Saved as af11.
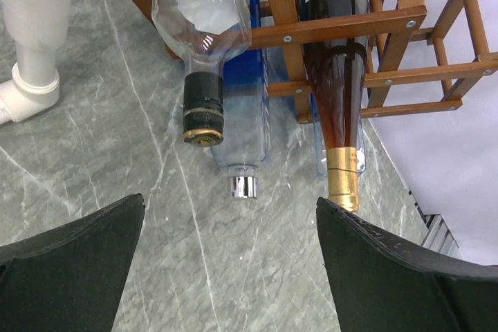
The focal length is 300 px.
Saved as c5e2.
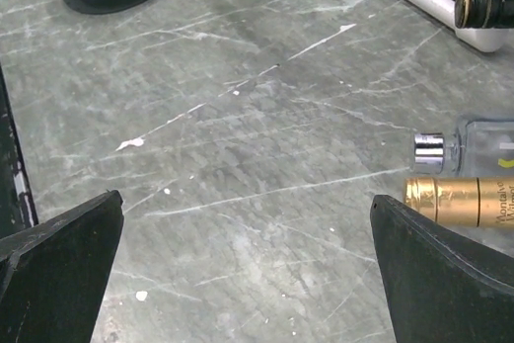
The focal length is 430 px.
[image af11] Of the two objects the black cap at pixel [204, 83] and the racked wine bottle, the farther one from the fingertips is the racked wine bottle.
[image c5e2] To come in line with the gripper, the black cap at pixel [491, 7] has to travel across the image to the left.
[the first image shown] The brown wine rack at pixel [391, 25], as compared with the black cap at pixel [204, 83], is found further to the right in the image.
